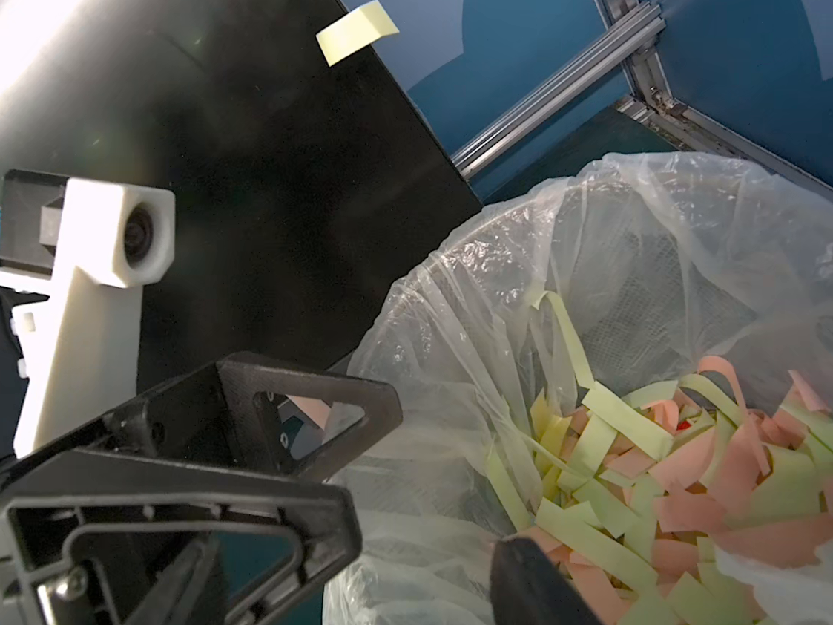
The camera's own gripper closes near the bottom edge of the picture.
Operator: What is the fingertip distance to the pale yellow-green sticky note near (364, 24) in centimeters?
Robot: Measured at the fingertips, my distance to the pale yellow-green sticky note near (364, 24) is 27.8 centimetres.
Operator: In the photo, does the pale pink sticky note near (681, 510) appear to the left of the hand?
Robot: No.
Operator: What advance is still needed to bring the fingertips level with the pale pink sticky note near (681, 510) in centimeters?
Robot: The fingertips would draw even with the pale pink sticky note near (681, 510) after a forward move of 15.3 centimetres.
